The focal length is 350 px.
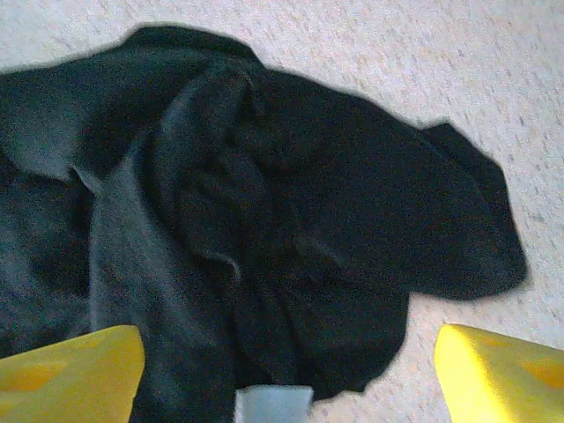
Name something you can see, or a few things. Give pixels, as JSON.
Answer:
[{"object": "t-shirt", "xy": [264, 202]}]

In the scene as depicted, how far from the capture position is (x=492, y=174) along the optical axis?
0.246 meters

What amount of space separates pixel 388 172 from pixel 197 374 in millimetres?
155

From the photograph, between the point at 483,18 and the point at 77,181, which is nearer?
the point at 77,181

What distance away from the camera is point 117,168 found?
6.45 inches

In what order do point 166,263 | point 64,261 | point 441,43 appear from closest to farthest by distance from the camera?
point 166,263 → point 64,261 → point 441,43

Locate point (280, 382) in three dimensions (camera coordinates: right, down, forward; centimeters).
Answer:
(-0.1, 9.1, 18.6)

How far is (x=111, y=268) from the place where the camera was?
0.513 feet

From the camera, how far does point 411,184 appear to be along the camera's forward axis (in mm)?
218

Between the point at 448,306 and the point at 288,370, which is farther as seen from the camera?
the point at 448,306

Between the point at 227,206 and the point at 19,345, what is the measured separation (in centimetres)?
13.4

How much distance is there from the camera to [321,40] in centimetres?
27.2

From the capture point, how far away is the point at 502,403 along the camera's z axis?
66 millimetres

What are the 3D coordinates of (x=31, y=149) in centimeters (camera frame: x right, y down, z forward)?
(-13.2, -3.4, 17.9)

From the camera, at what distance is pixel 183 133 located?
6.28 inches

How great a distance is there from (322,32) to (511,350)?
0.267 meters

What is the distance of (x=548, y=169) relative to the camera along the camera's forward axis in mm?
251
